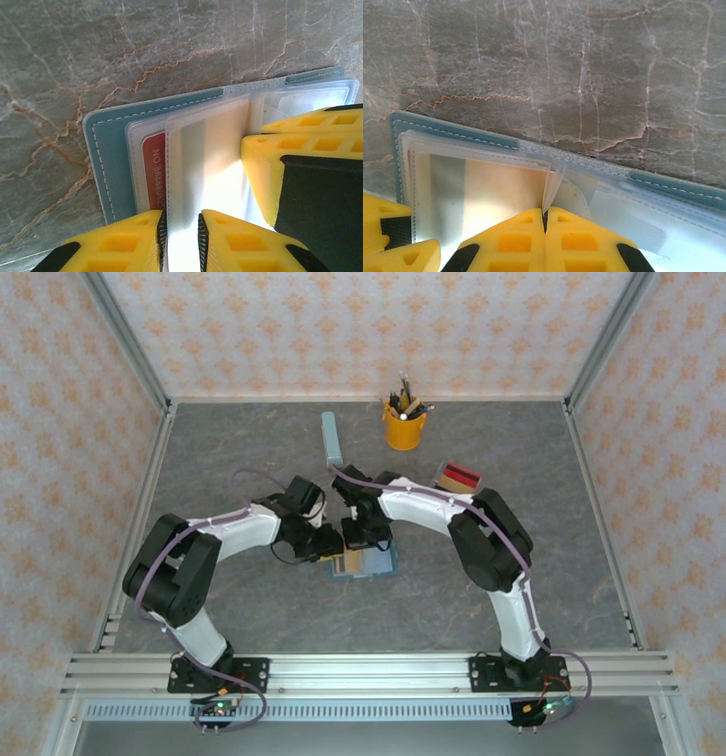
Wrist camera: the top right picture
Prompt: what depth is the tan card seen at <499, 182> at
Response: ~9.2 centimeters

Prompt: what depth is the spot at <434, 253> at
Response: ~8.3 centimeters

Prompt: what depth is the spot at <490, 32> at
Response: ~7.5 centimeters

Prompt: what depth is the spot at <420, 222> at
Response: ~10.3 centimeters

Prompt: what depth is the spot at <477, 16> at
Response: ~7.4 centimeters

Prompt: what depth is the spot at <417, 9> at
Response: ~7.8 centimeters

